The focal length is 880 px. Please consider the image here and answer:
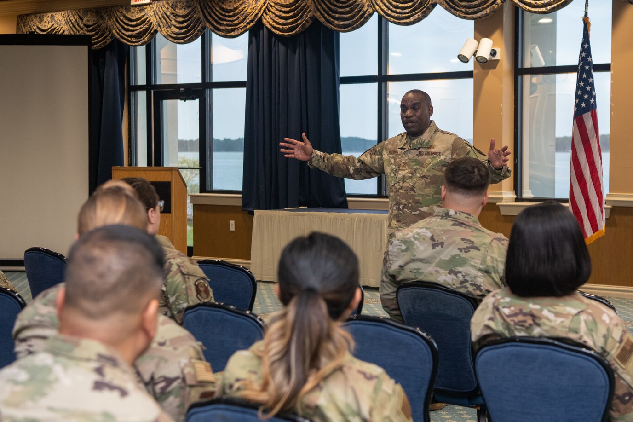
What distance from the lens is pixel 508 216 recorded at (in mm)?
8760

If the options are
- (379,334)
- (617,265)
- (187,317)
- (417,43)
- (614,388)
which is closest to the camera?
(614,388)

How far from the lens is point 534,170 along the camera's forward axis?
8864mm

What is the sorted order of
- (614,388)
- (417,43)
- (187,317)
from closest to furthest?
(614,388), (187,317), (417,43)

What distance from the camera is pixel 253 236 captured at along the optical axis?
32.4 feet

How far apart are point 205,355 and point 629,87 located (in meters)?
6.06

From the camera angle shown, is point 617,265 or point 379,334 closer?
point 379,334

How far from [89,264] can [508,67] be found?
7.77m

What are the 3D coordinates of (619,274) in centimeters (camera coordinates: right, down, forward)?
(285, 60, 811)

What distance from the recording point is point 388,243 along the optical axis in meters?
3.95

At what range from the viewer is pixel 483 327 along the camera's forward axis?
99.2 inches

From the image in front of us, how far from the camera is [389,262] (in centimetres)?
385

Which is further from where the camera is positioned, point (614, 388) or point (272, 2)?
point (272, 2)

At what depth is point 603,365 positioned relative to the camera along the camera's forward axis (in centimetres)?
216

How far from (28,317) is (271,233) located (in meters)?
7.44

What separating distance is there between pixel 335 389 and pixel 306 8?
843cm

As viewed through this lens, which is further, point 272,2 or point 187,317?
point 272,2

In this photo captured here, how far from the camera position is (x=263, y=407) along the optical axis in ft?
5.54

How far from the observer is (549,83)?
343 inches

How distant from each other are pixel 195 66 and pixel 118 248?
10.1m

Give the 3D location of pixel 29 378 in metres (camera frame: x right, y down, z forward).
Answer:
(-0.44, 0.26, 1.38)

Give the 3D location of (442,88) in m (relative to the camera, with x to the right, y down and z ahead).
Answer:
(1.36, -1.33, 9.44)

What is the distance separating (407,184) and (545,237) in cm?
320
